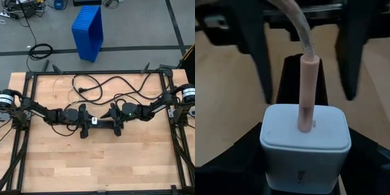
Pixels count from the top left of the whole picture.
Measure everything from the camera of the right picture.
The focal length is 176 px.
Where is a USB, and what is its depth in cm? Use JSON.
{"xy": [306, 89], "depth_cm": 7.3}
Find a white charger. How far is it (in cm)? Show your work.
Location: (304, 135)
Endpoints: (262, 146), (348, 151)
Size in the image = √((348 - 262)² + (151 - 146)²) = 86 px
Physical size ≈ 3.7 cm
Distance from the camera = focal length × physical size / size in the image = 176 × 3.7 / 86 = 7.6 cm
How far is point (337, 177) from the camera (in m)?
0.087
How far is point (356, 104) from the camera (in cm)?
23.1
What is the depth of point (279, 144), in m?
0.076
